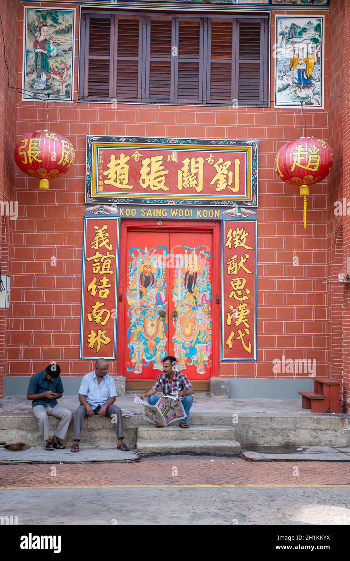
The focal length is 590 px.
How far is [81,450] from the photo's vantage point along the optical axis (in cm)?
800

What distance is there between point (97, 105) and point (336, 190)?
4.36 m

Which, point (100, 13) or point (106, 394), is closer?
point (106, 394)

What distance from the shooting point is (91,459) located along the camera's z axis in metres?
7.42

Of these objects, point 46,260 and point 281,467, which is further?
point 46,260

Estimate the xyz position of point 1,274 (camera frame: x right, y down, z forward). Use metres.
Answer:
(-2.63, -0.09, 9.00)

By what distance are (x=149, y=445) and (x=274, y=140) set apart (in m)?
5.70

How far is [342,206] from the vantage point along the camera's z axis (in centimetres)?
962

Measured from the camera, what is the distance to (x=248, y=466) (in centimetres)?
726

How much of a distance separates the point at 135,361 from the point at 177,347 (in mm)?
760

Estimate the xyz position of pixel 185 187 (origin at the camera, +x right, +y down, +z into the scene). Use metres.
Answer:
(0.18, -1.60, 10.29)

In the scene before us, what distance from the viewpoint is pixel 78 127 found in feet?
33.7

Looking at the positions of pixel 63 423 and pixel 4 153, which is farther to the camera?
pixel 4 153

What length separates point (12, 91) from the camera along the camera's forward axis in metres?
10.0

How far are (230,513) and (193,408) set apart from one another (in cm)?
377

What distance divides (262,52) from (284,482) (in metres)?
7.43

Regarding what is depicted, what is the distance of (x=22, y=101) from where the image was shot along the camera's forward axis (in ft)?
33.6

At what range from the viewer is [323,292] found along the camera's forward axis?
34.0ft

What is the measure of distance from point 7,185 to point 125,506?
6.05 m

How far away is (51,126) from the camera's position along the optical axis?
10.2 meters

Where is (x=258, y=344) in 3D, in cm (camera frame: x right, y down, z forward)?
(143, 109, 1020)
